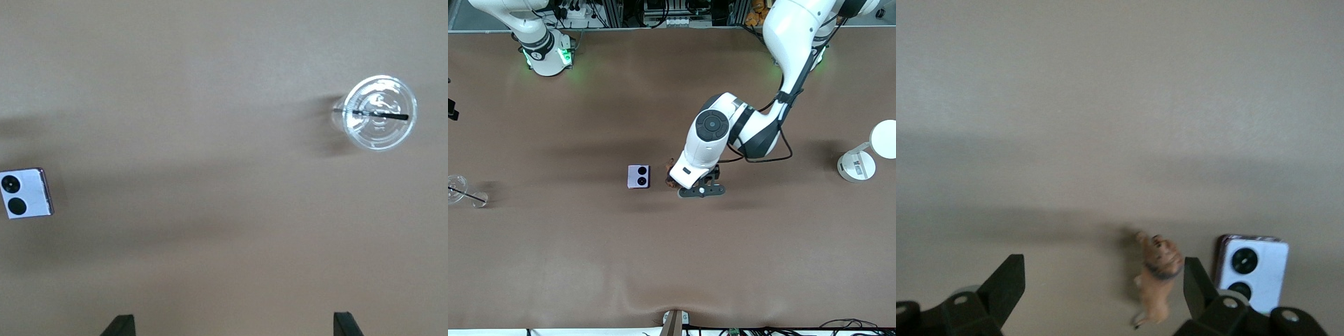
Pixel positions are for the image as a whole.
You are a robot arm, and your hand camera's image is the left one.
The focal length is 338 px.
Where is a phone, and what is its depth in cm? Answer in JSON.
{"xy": [25, 193], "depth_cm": 57.7}
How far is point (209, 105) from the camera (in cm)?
56.4
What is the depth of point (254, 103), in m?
0.565
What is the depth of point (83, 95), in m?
0.557
